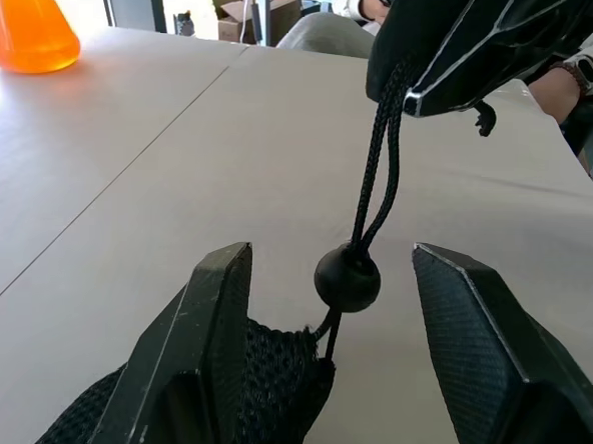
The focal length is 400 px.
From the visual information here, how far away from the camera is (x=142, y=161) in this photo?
0.305m

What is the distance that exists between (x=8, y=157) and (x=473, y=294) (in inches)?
13.55

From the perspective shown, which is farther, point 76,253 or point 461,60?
point 76,253

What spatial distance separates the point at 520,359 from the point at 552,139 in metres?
0.394

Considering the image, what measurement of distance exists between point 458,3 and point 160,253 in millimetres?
198

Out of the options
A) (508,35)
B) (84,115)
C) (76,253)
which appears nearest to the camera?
(508,35)

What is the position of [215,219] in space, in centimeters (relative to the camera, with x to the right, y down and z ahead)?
(-5.2, -0.2, 25.5)

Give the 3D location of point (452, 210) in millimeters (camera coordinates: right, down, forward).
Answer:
(109, -8, 277)

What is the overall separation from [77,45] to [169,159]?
25.5 centimetres

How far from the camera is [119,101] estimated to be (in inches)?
15.18

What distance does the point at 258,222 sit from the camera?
0.837 feet

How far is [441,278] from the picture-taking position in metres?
0.085

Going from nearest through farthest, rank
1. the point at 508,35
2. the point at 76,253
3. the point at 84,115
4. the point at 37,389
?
the point at 508,35 → the point at 37,389 → the point at 76,253 → the point at 84,115

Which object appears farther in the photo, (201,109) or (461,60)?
(201,109)

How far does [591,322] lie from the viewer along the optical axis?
0.204 m

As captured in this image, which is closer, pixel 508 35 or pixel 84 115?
pixel 508 35

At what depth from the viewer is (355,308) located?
0.362 ft

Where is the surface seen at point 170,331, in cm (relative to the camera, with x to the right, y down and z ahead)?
(-2.1, 1.8, 6.5)

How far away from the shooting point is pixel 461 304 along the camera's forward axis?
7.5 cm

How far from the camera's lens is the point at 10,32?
397mm

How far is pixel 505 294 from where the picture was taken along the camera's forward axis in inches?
2.81

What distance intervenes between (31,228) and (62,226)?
18mm

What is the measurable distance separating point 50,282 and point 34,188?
0.318ft
